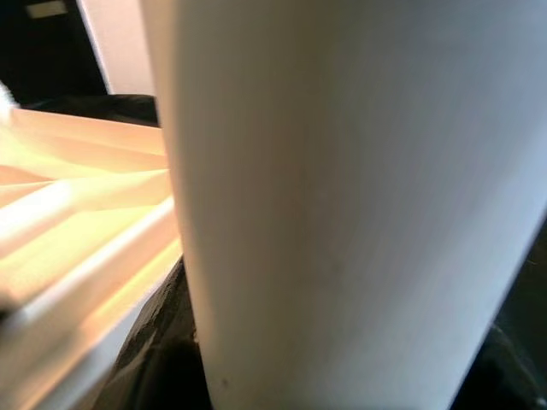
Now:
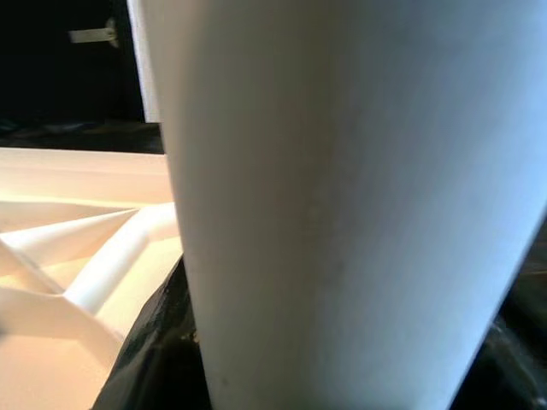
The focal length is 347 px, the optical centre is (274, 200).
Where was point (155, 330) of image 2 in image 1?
on the gripper
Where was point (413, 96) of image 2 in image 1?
out of view
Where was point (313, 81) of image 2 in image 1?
out of view
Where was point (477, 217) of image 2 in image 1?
out of view
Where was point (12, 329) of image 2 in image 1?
out of view
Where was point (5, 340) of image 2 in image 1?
out of view
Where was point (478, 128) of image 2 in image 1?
out of view
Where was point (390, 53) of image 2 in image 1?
out of view
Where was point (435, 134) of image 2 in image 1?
out of view
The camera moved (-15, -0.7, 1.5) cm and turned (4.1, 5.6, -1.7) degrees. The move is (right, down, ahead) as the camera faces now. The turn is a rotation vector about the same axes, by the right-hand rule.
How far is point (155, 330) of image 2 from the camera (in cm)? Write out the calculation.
In image 1: it moves with the camera, so can't triangulate
Depth ≈ 6.1 cm
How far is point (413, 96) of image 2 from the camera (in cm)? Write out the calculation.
In image 1: out of view, so can't triangulate
Depth ≈ 4.0 cm
